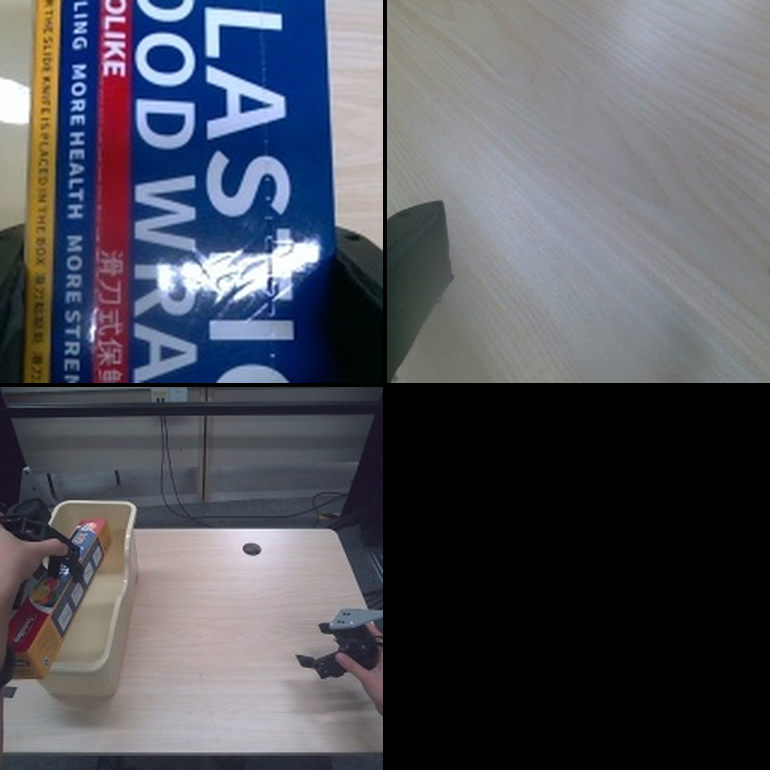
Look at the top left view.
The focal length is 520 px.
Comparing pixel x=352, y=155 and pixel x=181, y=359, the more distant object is pixel x=352, y=155.
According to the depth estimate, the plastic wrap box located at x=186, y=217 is 90 mm from the camera.
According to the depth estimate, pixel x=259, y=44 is 101 mm from the camera.
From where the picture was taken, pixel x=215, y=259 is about 90 mm away.
